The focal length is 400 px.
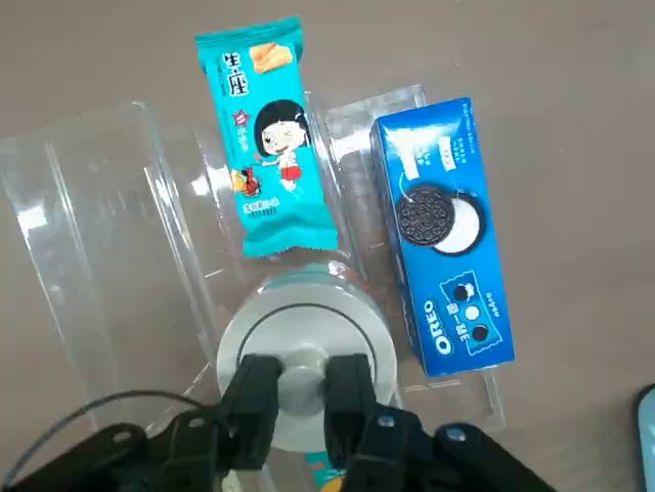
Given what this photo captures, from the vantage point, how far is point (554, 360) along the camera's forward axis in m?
0.352

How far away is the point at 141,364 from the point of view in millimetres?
347

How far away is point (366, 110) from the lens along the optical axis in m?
0.326

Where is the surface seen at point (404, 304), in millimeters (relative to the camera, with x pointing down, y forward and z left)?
(41, 296, -55)

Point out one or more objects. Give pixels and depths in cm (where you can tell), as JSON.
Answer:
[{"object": "blue Oreo box", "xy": [445, 232], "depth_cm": 25.4}, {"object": "metal lid", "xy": [307, 343], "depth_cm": 16.2}, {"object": "glass cookie jar", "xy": [382, 385]}, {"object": "teal snack pack", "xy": [268, 132], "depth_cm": 20.5}, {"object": "clear stand", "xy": [92, 224]}]

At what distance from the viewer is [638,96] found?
1.079 ft

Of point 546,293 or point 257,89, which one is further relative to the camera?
point 546,293

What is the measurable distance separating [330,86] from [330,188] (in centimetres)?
8.3

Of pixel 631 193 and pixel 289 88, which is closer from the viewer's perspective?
pixel 289 88

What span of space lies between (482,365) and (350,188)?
169mm

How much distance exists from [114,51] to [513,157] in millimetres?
340

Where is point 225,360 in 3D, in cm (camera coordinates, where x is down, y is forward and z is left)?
(4.7, 16.8, 4.5)

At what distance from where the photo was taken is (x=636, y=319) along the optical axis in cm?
35.0

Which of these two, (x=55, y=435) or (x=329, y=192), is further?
(x=55, y=435)

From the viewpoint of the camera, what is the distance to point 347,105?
325 millimetres

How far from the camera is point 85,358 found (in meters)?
0.345

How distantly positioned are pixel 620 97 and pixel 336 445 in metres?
0.371

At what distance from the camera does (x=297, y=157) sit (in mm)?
207
